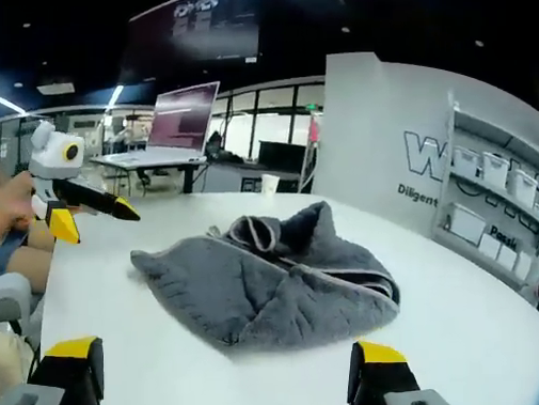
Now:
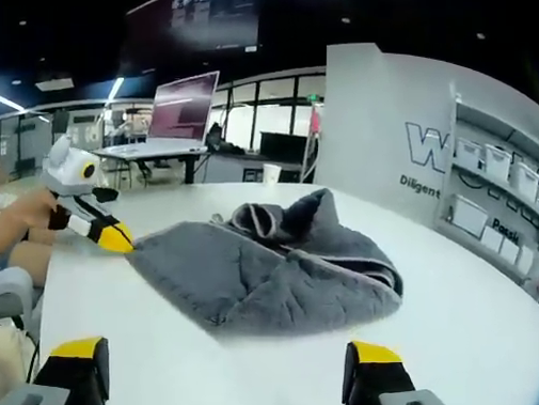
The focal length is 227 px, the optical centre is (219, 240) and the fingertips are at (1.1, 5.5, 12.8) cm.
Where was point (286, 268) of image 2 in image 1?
[290, 283]
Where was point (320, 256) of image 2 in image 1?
[321, 270]
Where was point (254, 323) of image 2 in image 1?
[266, 341]
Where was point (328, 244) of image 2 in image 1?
[327, 257]
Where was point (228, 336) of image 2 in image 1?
[238, 353]
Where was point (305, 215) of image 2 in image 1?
[304, 229]
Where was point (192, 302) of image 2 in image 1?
[203, 324]
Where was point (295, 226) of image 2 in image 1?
[294, 239]
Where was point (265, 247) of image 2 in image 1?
[265, 260]
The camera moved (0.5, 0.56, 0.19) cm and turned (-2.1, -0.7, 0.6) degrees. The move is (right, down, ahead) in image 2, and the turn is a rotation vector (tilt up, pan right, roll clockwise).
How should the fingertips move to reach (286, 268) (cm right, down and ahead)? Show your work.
Match in image 1: (290, 283)
Lens distortion: small
Without the rotation = (290, 283) rotated by (2.1, 0.7, -0.6) degrees = (293, 274)
Disparity in x = 293 - 286 = 7 px, too small to triangulate
Estimated depth ≈ 24.2 cm
Right of the camera ≈ 7.5 cm
Down from the camera ≈ 3.1 cm
Offset = (right, down, depth) - fingertips = (7.5, 3.1, 24.2) - (1.1, 5.5, 12.8) = (6.4, -2.4, 11.4) cm
Between the fingers? no
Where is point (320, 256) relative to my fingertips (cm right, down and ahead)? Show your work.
Match in image 1: (321, 270)
Lens distortion: small
Without the rotation = (321, 270) rotated by (2.1, 0.7, -0.6) degrees = (324, 261)
Disparity in y = 261 - 256 = 5 px, too small to triangulate
Estimated depth ≈ 27.0 cm
Right of the camera ≈ 13.1 cm
Down from the camera ≈ 2.1 cm
Offset = (right, down, depth) - fingertips = (13.1, 2.1, 27.0) - (1.1, 5.5, 12.8) = (12.0, -3.4, 14.2) cm
Between the fingers? no
